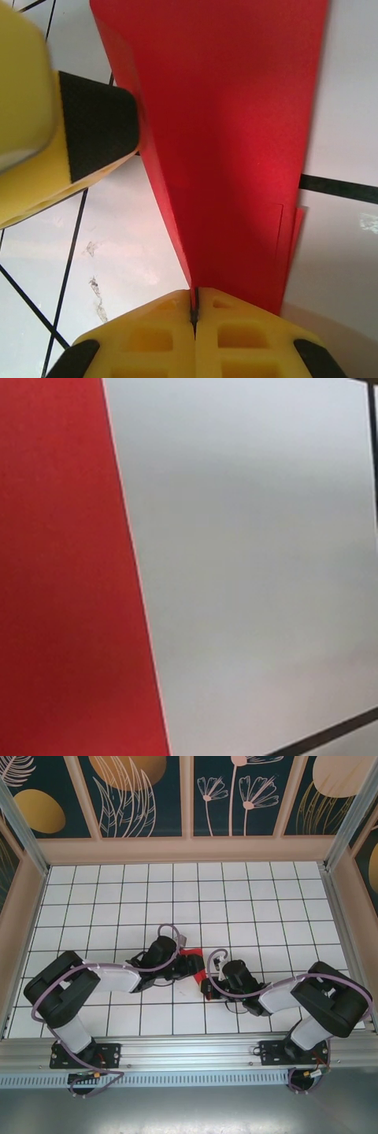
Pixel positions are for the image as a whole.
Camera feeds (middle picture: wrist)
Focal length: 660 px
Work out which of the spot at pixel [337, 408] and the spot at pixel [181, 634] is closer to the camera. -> the spot at pixel [181, 634]
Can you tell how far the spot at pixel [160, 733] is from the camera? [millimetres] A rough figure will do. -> 133 mm
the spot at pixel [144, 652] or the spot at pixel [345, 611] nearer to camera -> the spot at pixel [144, 652]
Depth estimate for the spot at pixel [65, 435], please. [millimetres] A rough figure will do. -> 122 mm
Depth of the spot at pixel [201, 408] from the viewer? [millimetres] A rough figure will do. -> 150 mm
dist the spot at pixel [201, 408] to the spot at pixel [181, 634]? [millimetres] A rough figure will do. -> 50 mm
